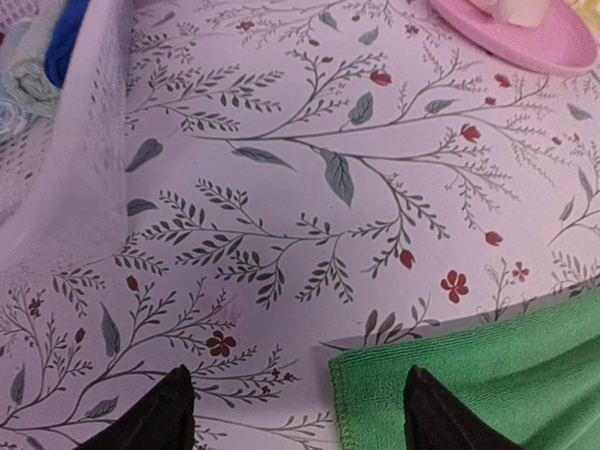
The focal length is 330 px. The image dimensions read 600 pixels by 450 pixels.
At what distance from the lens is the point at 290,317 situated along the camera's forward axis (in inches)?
6.40

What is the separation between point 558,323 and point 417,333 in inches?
3.43

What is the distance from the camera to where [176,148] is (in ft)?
0.664

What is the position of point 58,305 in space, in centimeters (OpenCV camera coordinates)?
(-15.6, 5.3, 16.9)

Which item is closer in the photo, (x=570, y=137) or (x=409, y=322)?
(x=409, y=322)

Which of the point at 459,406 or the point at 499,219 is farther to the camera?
the point at 499,219

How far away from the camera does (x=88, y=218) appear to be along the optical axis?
4.81 inches

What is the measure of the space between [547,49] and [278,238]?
0.307 meters

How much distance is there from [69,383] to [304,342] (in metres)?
0.148

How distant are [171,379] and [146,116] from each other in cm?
19.8

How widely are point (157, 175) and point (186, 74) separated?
0.091 m

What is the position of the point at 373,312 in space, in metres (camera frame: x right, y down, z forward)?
(0.038, 0.045, 0.161)

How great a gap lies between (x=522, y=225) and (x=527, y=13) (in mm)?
219

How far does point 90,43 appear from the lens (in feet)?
0.328

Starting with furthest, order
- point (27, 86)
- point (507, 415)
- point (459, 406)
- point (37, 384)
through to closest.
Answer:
point (27, 86) > point (37, 384) > point (507, 415) > point (459, 406)

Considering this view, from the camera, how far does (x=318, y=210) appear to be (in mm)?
182

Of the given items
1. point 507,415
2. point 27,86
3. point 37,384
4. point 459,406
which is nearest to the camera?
point 459,406

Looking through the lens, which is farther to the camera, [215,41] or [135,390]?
[215,41]

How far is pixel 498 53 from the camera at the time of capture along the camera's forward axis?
21.2 centimetres

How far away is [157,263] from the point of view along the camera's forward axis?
176 mm

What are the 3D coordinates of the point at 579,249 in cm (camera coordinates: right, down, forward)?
(18.5, 1.7, 16.3)

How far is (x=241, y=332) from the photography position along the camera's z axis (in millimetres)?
161

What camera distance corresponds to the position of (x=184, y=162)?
19.8cm
